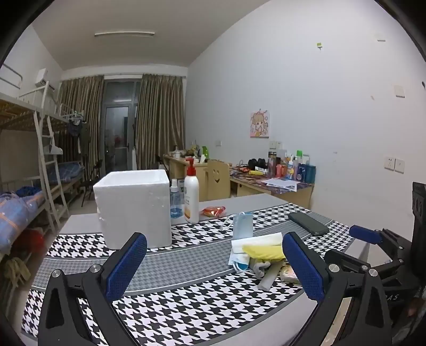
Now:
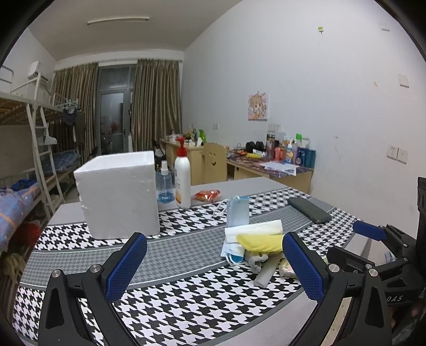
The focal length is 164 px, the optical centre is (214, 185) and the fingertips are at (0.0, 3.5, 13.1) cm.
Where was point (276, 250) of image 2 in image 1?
[277, 258]
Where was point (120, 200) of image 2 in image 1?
[137, 214]
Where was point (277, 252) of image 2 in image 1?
[278, 259]
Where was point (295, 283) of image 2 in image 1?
[294, 286]
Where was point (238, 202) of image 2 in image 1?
[243, 218]
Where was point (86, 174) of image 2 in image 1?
[105, 189]
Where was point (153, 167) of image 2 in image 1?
[168, 185]
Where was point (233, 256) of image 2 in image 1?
[239, 264]
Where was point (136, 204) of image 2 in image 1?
[151, 219]
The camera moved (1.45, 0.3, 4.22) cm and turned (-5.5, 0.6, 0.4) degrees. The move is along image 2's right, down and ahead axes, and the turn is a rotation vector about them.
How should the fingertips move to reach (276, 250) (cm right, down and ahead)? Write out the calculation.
Same point in image 1: (277, 258)
Lens distortion: too large to triangulate
Depth ≈ 22.5 cm
Right of the camera ≈ 9.6 cm
Down from the camera ≈ 10.0 cm
Offset = (right, down, depth) - fingertips = (9.6, 10.0, 22.5) - (0.0, 3.5, 13.1) = (9.6, 6.5, 9.4) cm
Between the fingers? no
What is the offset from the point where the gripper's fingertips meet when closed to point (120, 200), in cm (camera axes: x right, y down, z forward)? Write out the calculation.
Same point in image 1: (137, 214)
Lens distortion: too large to triangulate
Depth ≈ 28.2 cm
Right of the camera ≈ -18.3 cm
Down from the camera ≈ 2.9 cm
Offset = (right, down, depth) - fingertips = (-18.3, 2.9, 28.2) - (0.0, 3.5, 13.1) = (-18.3, -0.6, 15.1) cm
Between the fingers? no
